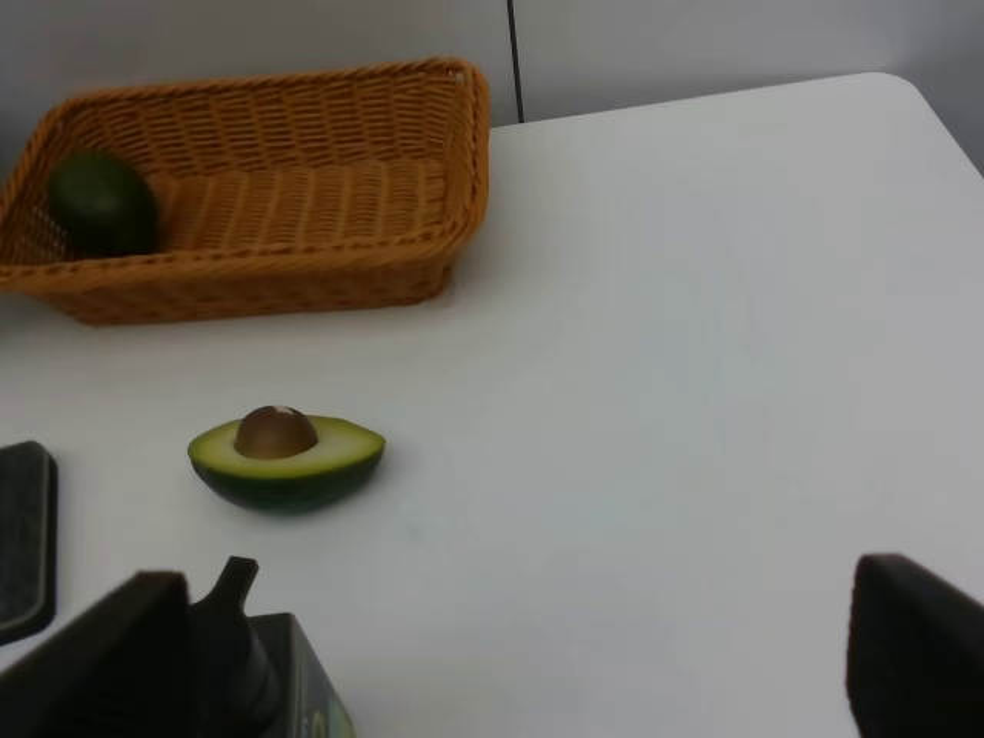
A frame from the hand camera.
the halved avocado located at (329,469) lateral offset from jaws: Left: 78 mm
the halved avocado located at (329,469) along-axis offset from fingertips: 285 mm
